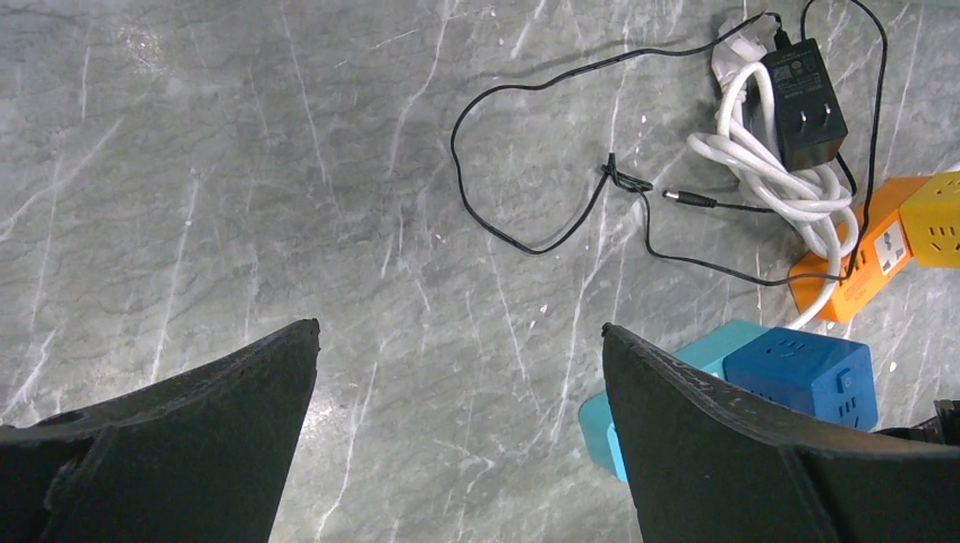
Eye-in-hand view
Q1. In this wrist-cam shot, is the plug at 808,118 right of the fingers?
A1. Yes

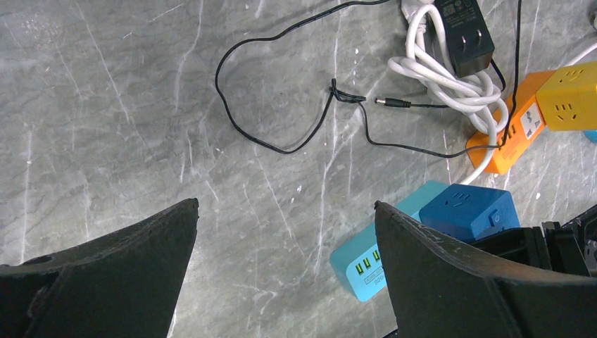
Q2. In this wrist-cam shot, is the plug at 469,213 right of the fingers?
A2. Yes

